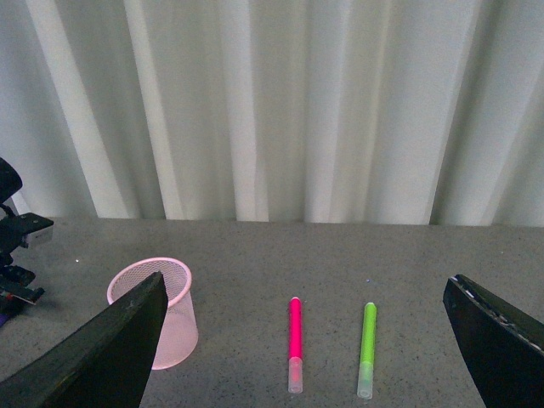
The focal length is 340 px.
Getting the TCP in line with the green marker takes 11.4 cm right and 27.0 cm down.
The pink pen is located 37.4 cm from the end effector's fingertips.
The estimated depth of the green marker from the camera is 42.7 cm.
